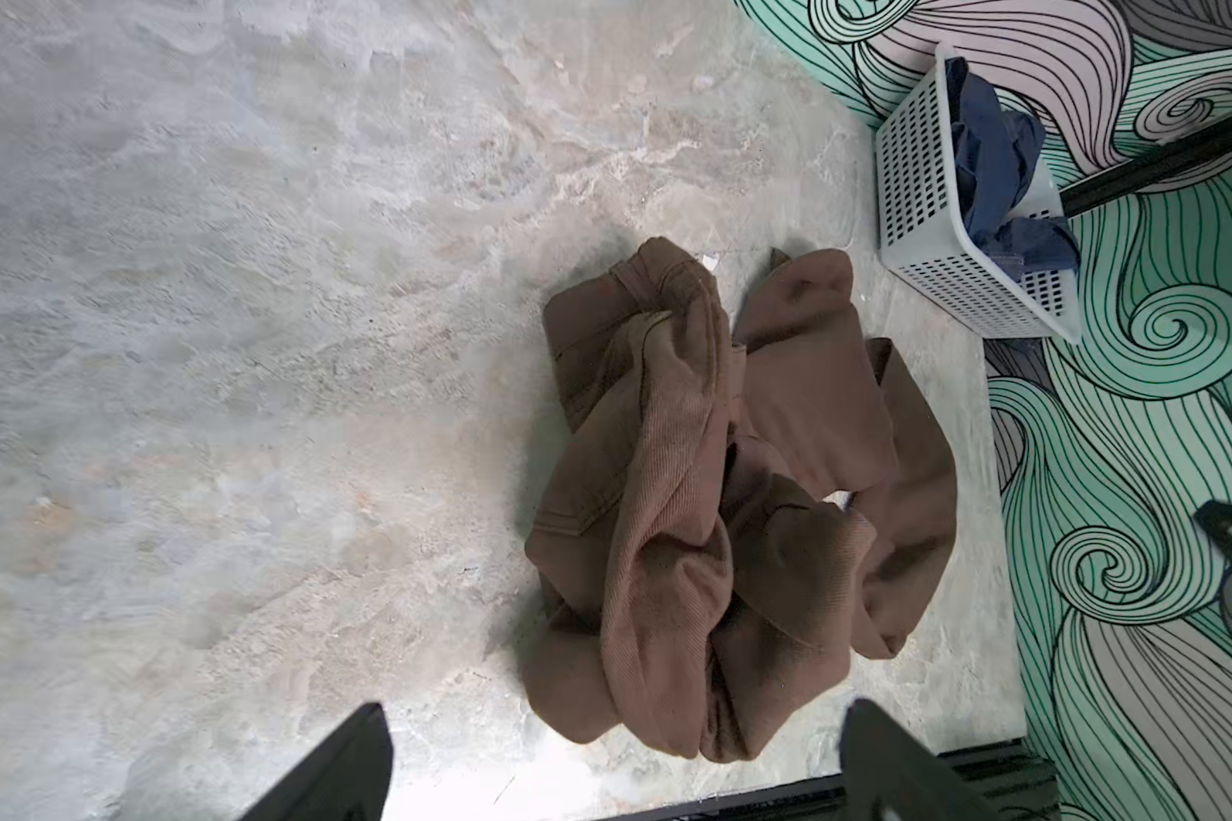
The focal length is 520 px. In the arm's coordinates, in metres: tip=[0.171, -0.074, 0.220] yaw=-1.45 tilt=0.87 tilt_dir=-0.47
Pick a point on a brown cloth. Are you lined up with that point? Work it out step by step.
Brown cloth: at (717, 583)
Where the gripper would land, going straight down: (379, 611)
Offset right in the image ~ 0.120 m
Offset up in the image ~ 0.015 m
Image right, in the arm's axes = (cos(yaw), sin(yaw)) = (cos(-1.45), sin(-1.45)) = (0.121, -0.993)
Image up, in the arm's axes = (-sin(yaw), cos(yaw)) = (0.993, 0.121)
Move = offset right * image right + offset up * image up = 0.120 * (0.121, -0.993) + 0.015 * (0.993, 0.121) = (0.029, -0.117) m
New position = tip + move = (0.171, -0.074) + (0.029, -0.117) = (0.200, -0.191) m
Length of the move = sqrt(0.029**2 + (-0.117)**2) = 0.121 m
Lined up (within 0.02 m)? 0.121 >= 0.02, so no
